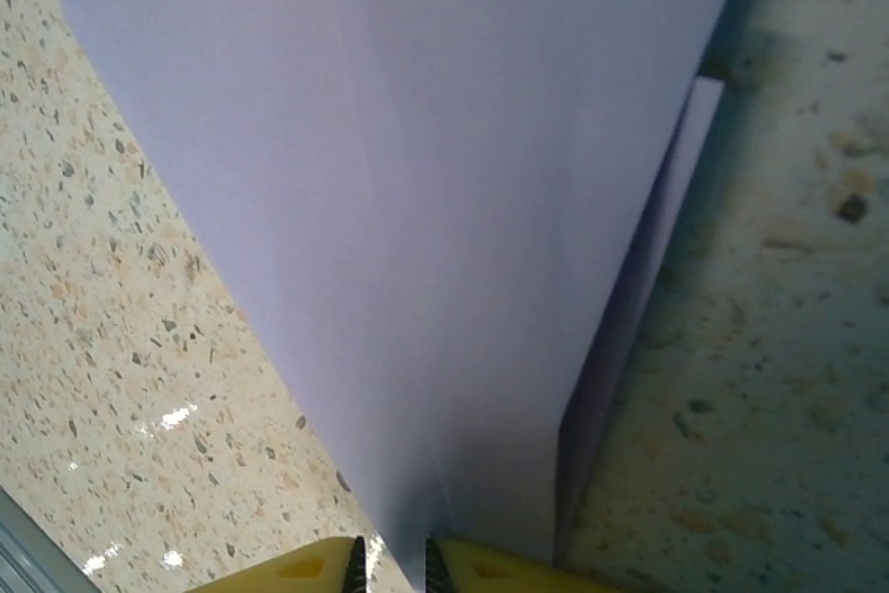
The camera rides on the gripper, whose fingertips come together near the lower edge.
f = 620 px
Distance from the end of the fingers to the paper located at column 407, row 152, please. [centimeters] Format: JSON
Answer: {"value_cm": 6.0}
